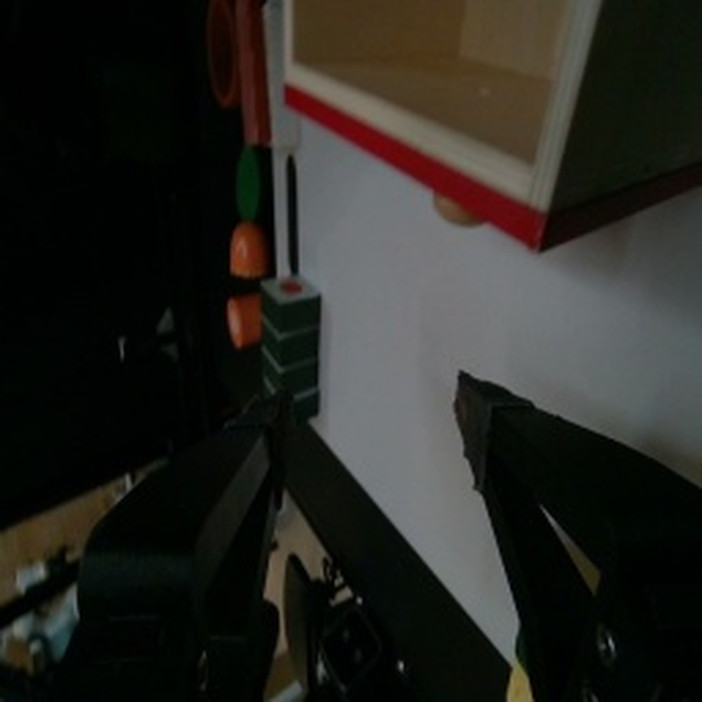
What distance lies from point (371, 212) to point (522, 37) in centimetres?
13.7

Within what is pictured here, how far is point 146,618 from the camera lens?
2.78 inches

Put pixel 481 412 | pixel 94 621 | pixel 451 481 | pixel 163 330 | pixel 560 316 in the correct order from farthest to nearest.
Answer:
pixel 163 330, pixel 451 481, pixel 560 316, pixel 481 412, pixel 94 621

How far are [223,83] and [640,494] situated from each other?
456 millimetres

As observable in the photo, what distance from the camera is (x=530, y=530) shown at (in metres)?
0.112

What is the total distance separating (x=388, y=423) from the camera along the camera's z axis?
333 mm

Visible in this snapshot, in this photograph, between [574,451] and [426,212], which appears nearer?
[574,451]

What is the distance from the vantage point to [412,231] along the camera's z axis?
0.905 feet

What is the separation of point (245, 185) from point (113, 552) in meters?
0.418

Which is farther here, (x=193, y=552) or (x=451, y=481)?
(x=451, y=481)

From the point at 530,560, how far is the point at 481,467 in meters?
0.025

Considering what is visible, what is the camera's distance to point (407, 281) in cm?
28.8

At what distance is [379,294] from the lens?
0.316 m

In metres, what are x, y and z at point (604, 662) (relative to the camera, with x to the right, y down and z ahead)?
(0.046, 0.042, 0.077)

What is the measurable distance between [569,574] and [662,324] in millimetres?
101

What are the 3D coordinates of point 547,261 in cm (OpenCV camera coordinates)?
(9.2, -3.2, 20.1)

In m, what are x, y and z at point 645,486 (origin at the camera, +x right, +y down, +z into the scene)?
(0.054, 0.018, 0.078)

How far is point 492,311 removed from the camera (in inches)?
9.17

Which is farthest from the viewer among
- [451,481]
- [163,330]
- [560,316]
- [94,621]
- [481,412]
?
[163,330]

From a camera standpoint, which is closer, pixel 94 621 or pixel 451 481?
pixel 94 621

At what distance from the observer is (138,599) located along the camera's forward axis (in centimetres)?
7.0

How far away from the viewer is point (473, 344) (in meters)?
0.248

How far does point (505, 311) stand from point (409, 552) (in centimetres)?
17.8
